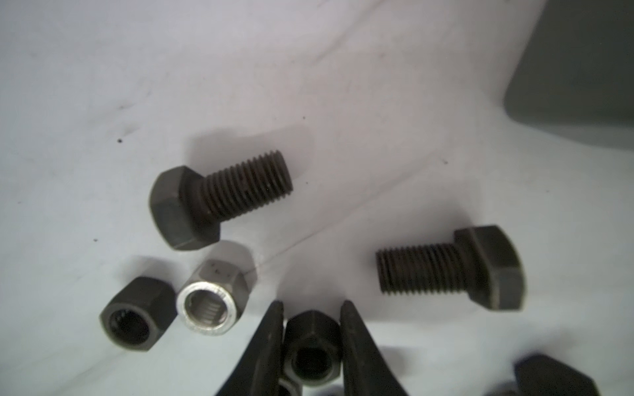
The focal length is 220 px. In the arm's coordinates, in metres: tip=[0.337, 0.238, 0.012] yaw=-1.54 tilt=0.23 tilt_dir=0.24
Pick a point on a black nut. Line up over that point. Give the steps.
Black nut: at (312, 353)
Going straight down, the gripper lands at: (311, 317)
Error right in the image ≈ 0.001 m
Error up in the image ≈ -0.007 m
Image right, in the arm's axes = (cos(yaw), sin(yaw)) = (cos(-1.54), sin(-1.54)) = (0.031, -1.000)
Image up, in the arm's axes = (-sin(yaw), cos(yaw)) = (1.000, 0.031)
Move = error right * image right + error up * image up = 0.001 * (0.031, -1.000) + (-0.007) * (1.000, 0.031) = (-0.007, -0.001) m
Target = tip + move = (0.337, 0.238) + (-0.007, -0.001) = (0.330, 0.237) m
Distance to move = sqrt((-0.007)^2 + (-0.001)^2) = 0.007 m
Lined up already (within 0.02 m)? 0.007 < 0.02, so yes
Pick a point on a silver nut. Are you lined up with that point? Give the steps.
Silver nut: at (213, 298)
Going straight down, the gripper lands at: (311, 317)
Error right in the image ≈ -0.040 m
Error up in the image ≈ 0.010 m
Image right, in the arm's axes = (cos(yaw), sin(yaw)) = (cos(-1.54), sin(-1.54)) = (0.031, -1.000)
Image up, in the arm's axes = (-sin(yaw), cos(yaw)) = (1.000, 0.031)
Move = error right * image right + error up * image up = -0.040 * (0.031, -1.000) + 0.010 * (1.000, 0.031) = (0.009, 0.040) m
Target = tip + move = (0.337, 0.238) + (0.009, 0.040) = (0.346, 0.278) m
Distance to move = sqrt(0.009^2 + 0.040^2) = 0.041 m
Lined up (within 0.02 m)? 0.041 >= 0.02, so no
